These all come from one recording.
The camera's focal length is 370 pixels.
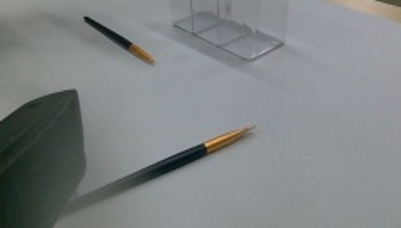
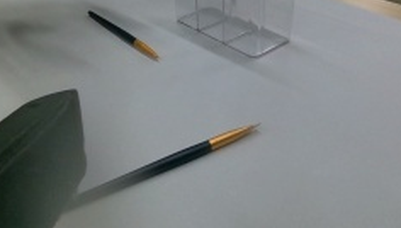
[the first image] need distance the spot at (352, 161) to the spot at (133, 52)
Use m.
0.233

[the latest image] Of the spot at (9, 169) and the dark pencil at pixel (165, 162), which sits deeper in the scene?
dark pencil at pixel (165, 162)

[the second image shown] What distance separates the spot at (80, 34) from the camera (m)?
0.406

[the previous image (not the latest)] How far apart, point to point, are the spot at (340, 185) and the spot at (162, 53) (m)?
0.221

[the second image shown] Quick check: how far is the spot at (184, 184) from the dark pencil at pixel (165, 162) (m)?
0.020

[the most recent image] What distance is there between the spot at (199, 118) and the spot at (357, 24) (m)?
0.235

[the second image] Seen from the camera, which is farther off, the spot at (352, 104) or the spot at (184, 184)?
spot at (352, 104)

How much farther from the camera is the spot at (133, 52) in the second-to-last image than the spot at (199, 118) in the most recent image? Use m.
0.092

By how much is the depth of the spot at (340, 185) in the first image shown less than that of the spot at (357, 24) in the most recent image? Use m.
0.172

